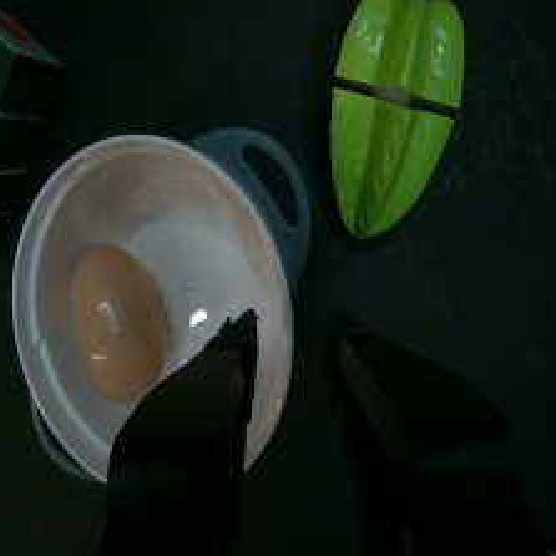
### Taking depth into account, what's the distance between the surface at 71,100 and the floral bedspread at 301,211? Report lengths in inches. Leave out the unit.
Not found.

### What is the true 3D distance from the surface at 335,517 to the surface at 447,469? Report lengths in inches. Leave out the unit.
6.4

